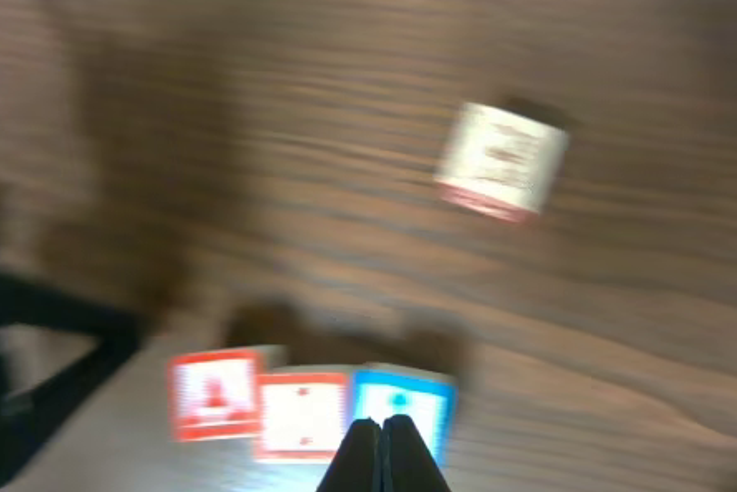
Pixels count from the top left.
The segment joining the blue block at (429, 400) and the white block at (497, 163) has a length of 0.08 metres.
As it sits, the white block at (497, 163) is 0.03 metres tall.
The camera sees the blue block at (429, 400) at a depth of 0.18 metres.
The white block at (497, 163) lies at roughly 0.18 metres from the camera.
